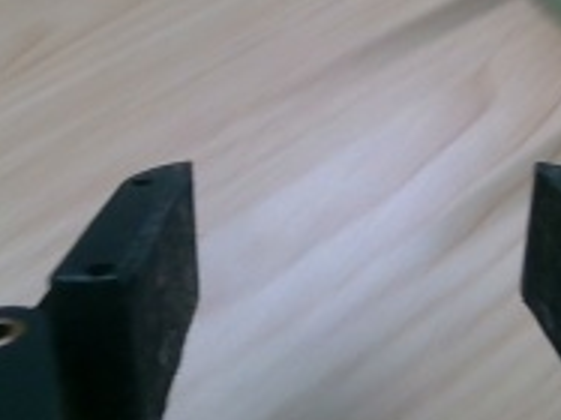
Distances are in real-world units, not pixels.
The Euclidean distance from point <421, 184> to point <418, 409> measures 5.9 cm.
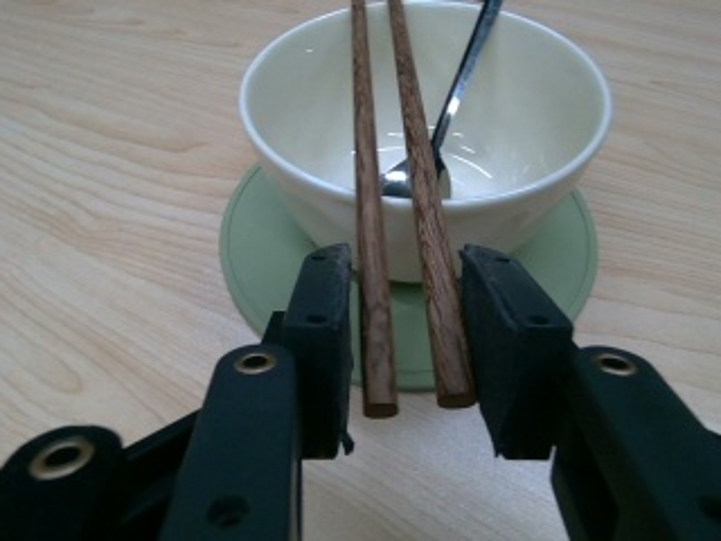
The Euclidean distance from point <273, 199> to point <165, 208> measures 5.2 cm.
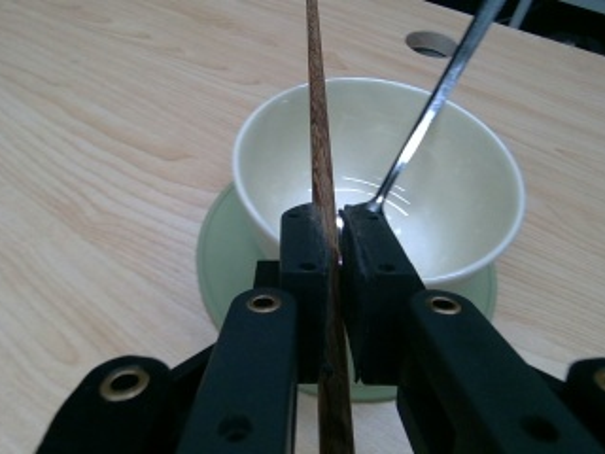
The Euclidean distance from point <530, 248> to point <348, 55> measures 22.4 cm.
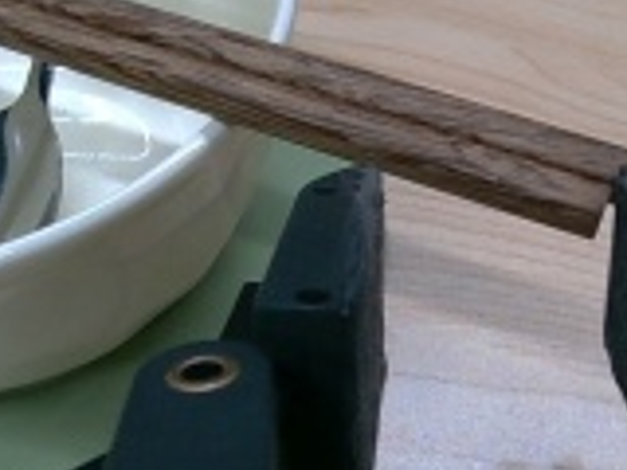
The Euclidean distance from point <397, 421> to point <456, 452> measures 1.3 cm.
